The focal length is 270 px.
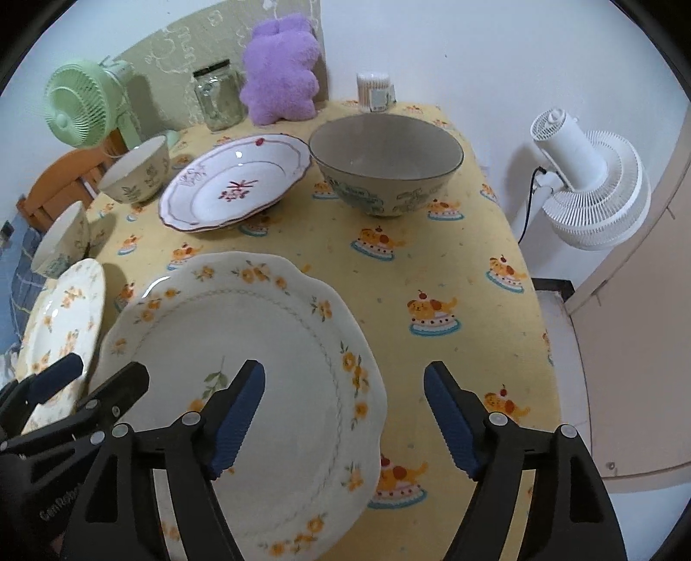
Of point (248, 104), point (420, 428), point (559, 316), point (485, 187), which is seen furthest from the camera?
point (559, 316)

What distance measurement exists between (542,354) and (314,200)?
0.25m

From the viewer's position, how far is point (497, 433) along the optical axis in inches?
2.46

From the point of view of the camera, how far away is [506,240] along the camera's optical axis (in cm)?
21.6

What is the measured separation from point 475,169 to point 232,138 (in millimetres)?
377

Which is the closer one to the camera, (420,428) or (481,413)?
(481,413)

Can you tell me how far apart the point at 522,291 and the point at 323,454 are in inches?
7.61

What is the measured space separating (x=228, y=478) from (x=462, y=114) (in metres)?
0.66

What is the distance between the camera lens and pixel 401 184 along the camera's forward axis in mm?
159

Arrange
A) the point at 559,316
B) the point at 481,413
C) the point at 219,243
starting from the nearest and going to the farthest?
the point at 481,413 → the point at 219,243 → the point at 559,316

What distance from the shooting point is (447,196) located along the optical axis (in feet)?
0.81

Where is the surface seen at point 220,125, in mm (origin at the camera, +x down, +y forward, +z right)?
(-321, 388, -233)

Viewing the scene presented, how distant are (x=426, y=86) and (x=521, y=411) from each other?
0.55 meters

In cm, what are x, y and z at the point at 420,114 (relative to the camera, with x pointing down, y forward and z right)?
(-31.3, 36.9, 13.3)

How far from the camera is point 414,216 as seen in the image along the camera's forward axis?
234 mm

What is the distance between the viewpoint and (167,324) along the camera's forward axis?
0.17 metres

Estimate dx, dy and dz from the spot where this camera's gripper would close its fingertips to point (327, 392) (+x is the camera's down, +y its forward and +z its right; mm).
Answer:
(18, 14, -10)

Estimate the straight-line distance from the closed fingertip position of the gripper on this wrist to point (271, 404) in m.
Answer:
0.06

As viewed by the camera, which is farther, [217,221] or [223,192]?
[223,192]

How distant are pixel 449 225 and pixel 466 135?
1.350ft

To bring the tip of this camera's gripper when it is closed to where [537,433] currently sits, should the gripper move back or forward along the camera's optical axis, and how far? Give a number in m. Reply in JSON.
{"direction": "back", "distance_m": 0.067}

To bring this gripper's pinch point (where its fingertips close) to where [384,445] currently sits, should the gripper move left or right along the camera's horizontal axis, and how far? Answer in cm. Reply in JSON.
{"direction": "right", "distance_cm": 2.3}

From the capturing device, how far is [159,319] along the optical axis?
0.17 metres

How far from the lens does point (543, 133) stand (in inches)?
11.67

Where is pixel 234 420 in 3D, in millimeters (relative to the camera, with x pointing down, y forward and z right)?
(43, 79, -37)

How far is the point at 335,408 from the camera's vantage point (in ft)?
0.45

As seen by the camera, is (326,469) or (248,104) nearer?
(326,469)
